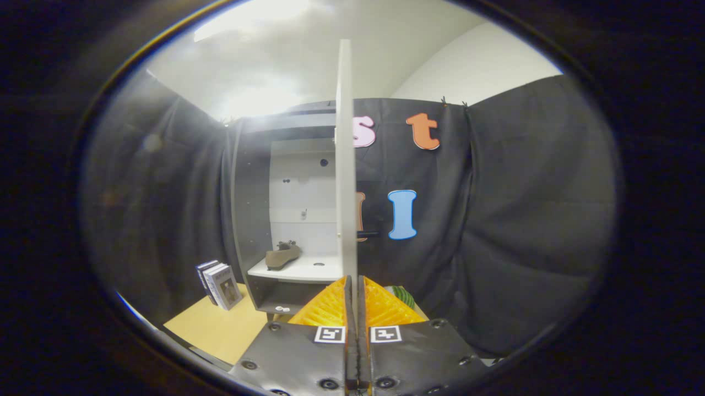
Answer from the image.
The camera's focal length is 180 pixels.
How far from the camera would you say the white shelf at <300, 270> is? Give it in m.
0.575 metres
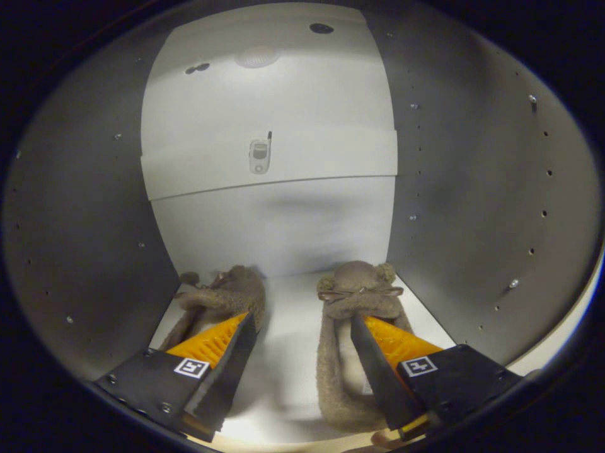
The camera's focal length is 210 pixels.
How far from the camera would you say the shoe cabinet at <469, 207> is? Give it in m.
0.144 metres
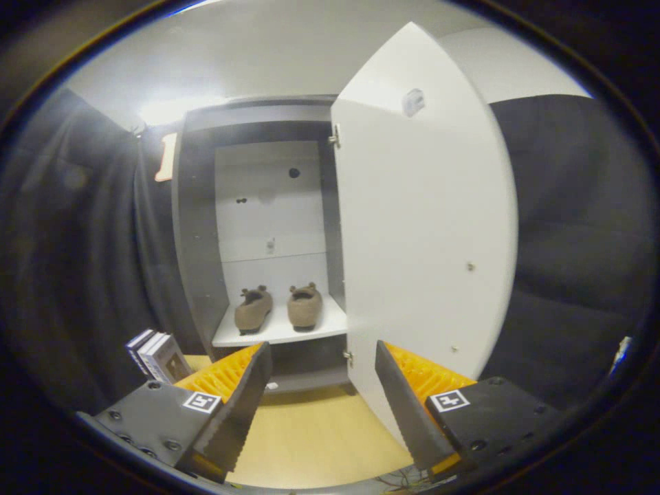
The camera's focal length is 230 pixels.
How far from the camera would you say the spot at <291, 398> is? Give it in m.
0.554 metres
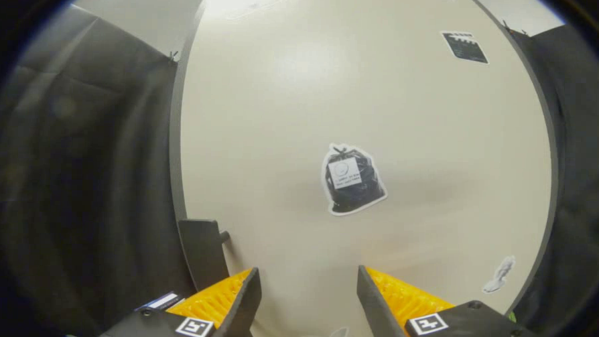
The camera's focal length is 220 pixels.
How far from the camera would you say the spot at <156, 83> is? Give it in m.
0.718 metres
